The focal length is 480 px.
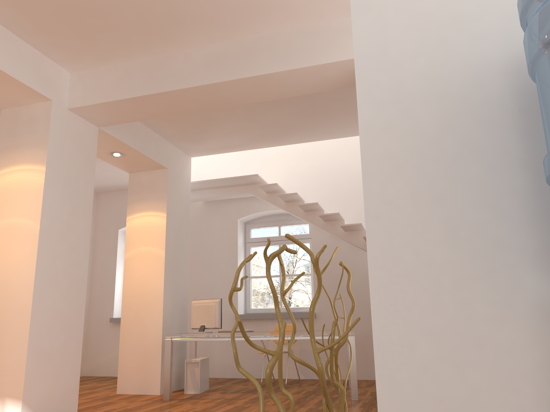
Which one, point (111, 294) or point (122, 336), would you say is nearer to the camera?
point (122, 336)

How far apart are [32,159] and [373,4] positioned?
4.12m

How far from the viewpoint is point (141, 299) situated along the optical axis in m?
6.36

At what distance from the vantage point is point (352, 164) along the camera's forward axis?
792 centimetres

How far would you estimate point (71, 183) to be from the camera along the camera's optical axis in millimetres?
4781

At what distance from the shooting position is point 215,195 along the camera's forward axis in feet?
25.6

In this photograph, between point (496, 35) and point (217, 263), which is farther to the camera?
point (217, 263)

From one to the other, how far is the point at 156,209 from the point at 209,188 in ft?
4.45

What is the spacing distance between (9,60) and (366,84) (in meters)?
3.98

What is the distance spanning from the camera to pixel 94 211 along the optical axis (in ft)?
30.1

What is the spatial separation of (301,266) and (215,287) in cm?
238

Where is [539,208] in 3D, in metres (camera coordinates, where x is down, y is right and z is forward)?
(0.01, 0.60, 1.08)

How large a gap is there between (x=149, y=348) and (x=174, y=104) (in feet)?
10.6

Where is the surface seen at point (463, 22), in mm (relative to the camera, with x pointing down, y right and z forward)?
(-475, 486, 1231)

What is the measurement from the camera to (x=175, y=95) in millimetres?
4571

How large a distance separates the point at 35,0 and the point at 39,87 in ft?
2.97

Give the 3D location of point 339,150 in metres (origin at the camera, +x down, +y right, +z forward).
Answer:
(-0.94, 1.09, 8.04)

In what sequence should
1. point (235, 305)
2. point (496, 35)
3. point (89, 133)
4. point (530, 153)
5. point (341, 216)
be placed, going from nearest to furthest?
point (530, 153), point (496, 35), point (89, 133), point (341, 216), point (235, 305)

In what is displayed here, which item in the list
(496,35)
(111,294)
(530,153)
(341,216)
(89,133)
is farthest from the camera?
(111,294)

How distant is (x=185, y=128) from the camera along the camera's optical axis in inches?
250

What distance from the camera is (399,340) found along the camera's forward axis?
1104 mm

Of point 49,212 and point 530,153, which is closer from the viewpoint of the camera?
point 530,153

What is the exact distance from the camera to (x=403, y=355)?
43.1 inches
